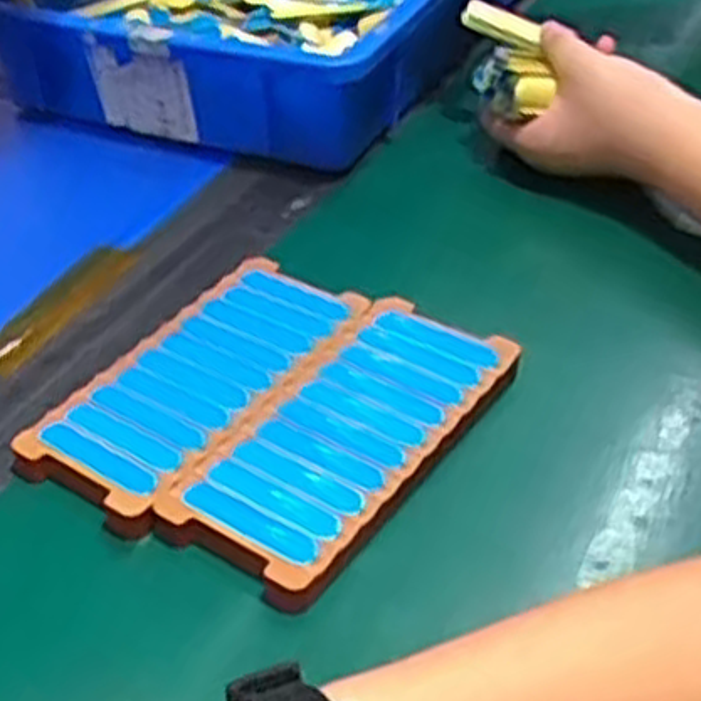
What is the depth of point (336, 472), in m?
0.465
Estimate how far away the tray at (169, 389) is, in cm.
50.8
